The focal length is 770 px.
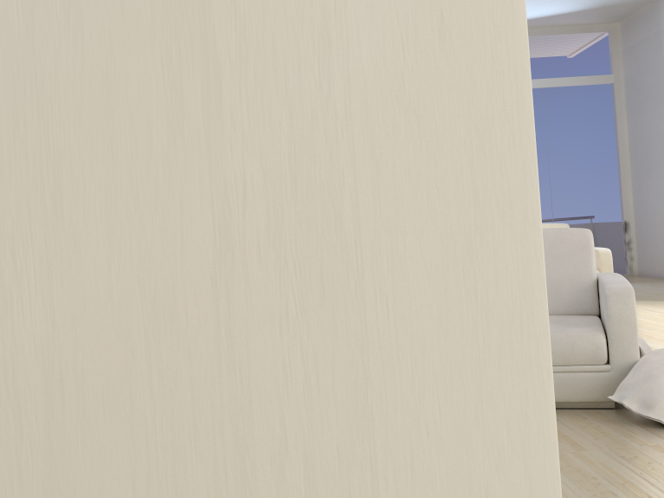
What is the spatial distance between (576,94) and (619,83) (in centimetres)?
62

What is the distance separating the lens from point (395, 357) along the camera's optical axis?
0.67m

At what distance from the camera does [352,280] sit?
67cm

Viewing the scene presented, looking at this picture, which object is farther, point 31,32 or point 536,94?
point 536,94

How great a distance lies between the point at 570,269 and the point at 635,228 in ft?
23.8

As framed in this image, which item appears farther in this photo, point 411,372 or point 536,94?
point 536,94

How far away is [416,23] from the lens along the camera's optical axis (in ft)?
2.18

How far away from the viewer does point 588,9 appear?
391 inches

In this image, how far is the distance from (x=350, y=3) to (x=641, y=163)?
10.7 meters

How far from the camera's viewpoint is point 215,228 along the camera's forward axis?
658 mm

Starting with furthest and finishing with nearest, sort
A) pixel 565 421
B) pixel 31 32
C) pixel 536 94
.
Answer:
pixel 536 94 > pixel 565 421 > pixel 31 32

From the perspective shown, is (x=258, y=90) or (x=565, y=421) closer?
(x=258, y=90)

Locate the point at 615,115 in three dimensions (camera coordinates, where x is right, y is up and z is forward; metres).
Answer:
(4.02, 1.89, 10.85)

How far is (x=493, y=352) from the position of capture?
67 cm

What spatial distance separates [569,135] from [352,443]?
10.8 meters

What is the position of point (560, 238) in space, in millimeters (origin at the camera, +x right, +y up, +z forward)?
(1273, 58, 4284)

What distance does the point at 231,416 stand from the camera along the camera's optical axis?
661 mm

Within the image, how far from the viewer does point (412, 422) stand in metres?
0.67

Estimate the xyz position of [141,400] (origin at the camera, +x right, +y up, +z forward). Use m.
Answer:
(-0.16, -0.13, 0.66)

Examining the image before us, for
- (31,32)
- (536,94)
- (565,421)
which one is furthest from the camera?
(536,94)

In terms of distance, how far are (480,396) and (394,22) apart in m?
0.33

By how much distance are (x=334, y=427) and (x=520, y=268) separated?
213 millimetres

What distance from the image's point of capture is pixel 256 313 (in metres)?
0.66
